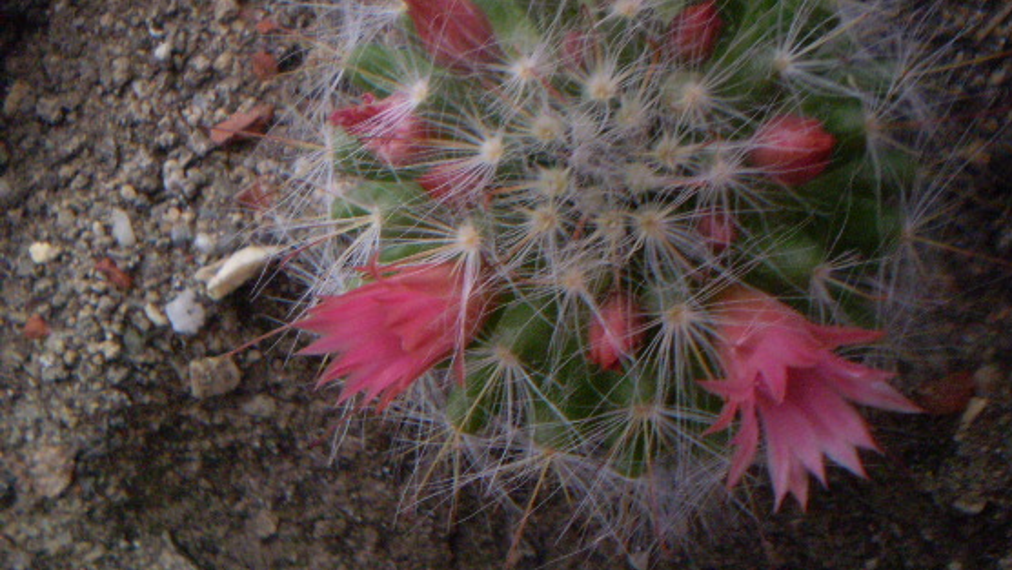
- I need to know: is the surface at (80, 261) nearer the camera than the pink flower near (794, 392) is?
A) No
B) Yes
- A) No
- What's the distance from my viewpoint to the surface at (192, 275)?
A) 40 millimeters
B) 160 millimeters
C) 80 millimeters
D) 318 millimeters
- B) 160 millimeters
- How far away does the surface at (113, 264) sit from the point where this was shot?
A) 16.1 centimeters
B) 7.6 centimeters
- A) 16.1 centimeters
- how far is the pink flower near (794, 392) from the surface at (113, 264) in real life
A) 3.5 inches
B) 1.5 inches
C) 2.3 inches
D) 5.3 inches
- A) 3.5 inches
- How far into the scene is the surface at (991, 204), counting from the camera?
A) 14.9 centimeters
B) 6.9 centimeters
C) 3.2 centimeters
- A) 14.9 centimeters
